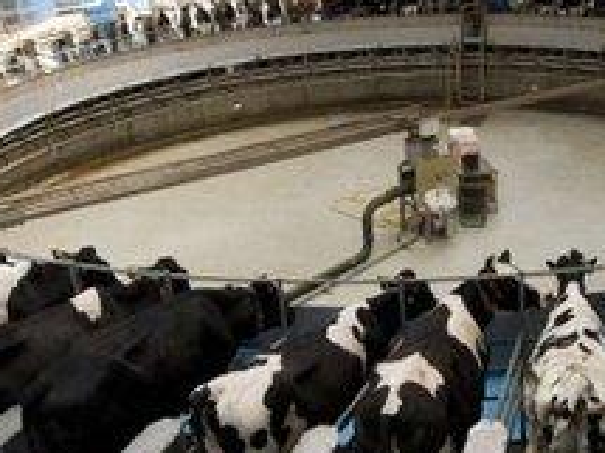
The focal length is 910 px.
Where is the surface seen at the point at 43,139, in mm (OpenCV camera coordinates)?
(-4061, -1374, 15310)

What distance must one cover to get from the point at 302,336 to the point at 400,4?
13683 millimetres

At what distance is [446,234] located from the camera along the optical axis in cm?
1194

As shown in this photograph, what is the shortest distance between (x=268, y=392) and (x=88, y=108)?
38.2 ft

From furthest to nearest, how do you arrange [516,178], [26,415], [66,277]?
[516,178], [66,277], [26,415]

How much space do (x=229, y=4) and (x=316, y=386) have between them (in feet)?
45.6

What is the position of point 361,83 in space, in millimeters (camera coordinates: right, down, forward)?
(1210, -2797, 17865)

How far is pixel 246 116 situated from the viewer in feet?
57.3

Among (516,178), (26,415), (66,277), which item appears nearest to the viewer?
(26,415)

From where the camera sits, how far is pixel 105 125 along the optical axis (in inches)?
633

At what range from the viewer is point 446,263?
1122 cm

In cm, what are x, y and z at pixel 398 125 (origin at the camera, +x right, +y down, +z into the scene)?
(159, -164, 1471)

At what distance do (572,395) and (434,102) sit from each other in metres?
13.9

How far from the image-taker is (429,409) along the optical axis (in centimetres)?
473

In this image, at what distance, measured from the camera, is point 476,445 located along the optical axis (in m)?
4.52

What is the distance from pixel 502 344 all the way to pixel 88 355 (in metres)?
3.90

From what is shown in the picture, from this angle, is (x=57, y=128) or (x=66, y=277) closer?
(x=66, y=277)

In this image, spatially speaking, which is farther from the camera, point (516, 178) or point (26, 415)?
point (516, 178)

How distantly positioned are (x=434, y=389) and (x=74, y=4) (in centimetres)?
1734

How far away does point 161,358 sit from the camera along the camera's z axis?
574cm

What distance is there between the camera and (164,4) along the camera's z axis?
18.1 metres

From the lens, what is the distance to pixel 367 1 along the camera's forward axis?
1831 centimetres
